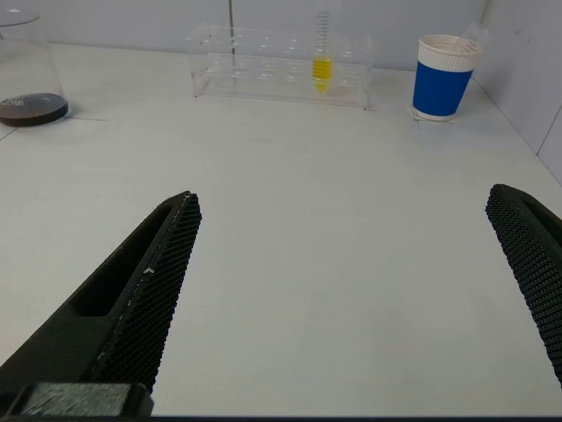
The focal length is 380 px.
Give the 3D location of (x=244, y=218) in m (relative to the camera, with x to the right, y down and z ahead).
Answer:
(-0.030, 0.006, 0.328)

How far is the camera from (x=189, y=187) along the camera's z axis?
362 mm

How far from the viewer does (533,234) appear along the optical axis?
0.300 ft

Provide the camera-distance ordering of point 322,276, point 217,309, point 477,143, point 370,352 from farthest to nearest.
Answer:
point 477,143 → point 322,276 → point 217,309 → point 370,352

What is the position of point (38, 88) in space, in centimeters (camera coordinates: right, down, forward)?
(-26.2, -13.3, 43.8)

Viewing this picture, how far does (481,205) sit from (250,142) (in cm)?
24.9

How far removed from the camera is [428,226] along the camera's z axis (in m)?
0.322

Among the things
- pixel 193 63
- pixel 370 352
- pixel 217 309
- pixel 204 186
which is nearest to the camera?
pixel 370 352

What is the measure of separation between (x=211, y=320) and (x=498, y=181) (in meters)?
0.317

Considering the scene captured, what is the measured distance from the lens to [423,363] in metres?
0.222

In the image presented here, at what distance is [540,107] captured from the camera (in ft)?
1.391

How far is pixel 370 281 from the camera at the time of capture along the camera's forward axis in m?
0.273

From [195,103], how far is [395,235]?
0.328m

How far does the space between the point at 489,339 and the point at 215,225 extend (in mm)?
220

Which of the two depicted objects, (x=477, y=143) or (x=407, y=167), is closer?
(x=407, y=167)

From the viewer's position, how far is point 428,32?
1.998 feet

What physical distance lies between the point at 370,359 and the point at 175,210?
165 mm

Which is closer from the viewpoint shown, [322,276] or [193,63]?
[322,276]

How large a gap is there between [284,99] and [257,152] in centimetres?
14.2

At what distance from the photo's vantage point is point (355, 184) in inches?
14.57

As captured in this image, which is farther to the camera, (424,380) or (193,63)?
(193,63)

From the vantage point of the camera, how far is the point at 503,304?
25.6 centimetres

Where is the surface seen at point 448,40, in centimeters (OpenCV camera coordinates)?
(21.6, -22.0, 47.7)
